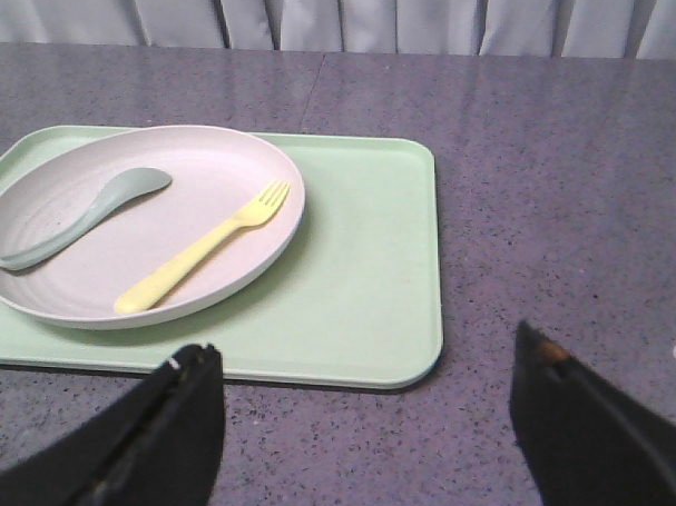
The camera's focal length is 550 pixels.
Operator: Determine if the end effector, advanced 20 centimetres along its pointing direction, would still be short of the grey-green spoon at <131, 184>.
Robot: Yes
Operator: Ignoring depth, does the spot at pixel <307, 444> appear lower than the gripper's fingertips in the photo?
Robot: Yes
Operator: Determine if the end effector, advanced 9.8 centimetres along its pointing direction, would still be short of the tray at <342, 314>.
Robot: Yes
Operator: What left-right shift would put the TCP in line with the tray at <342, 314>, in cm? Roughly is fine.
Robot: Left by 1 centimetre
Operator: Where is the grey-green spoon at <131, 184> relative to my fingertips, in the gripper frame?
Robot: Left by 18.2 centimetres, down by 5.0 centimetres, forward by 32.6 centimetres
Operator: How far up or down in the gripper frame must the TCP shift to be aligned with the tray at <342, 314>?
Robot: Down by 10.3 centimetres
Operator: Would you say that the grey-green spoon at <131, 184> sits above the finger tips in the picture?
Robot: Yes
